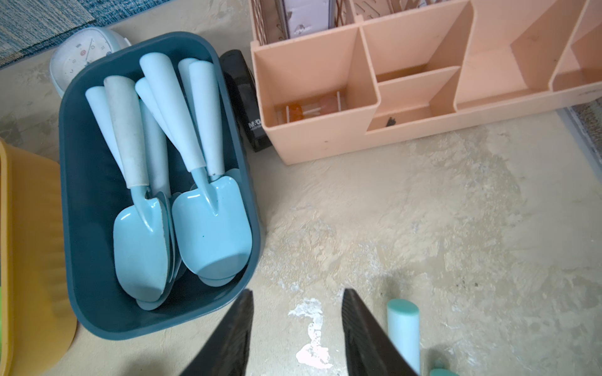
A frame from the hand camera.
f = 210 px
| fingertip-to-blue shovel @ (212, 226) lateral offset (m) | 0.087 left |
| the peach desk organiser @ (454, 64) left/right of gripper | right |
| end effector tip to the dark blue bin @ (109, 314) distance (m) | 0.188 |
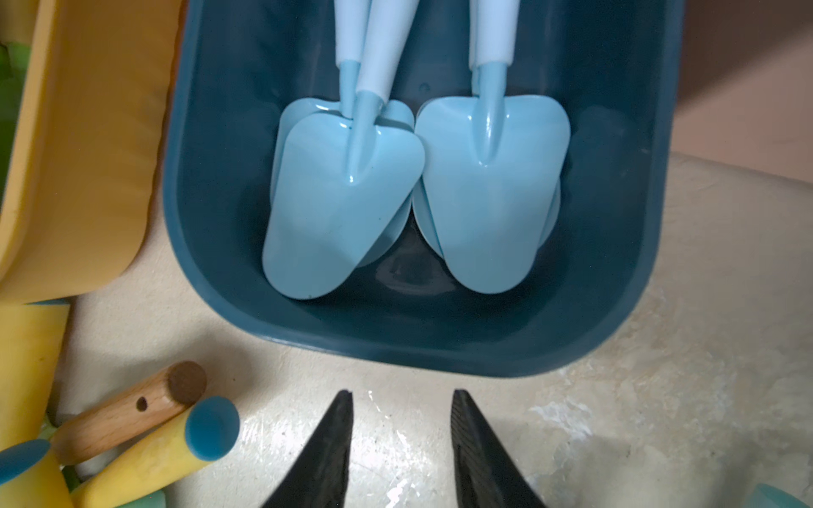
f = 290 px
| fingertip-to-wooden handle @ (167, 392) lateral offset (m) | 0.107 left |
| the blue box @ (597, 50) left/right of gripper | right |
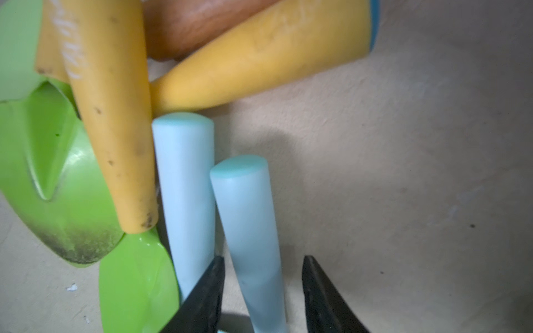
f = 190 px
| fingertip-to-wooden handle @ (184, 24) lateral offset (m) | 0.033 left |
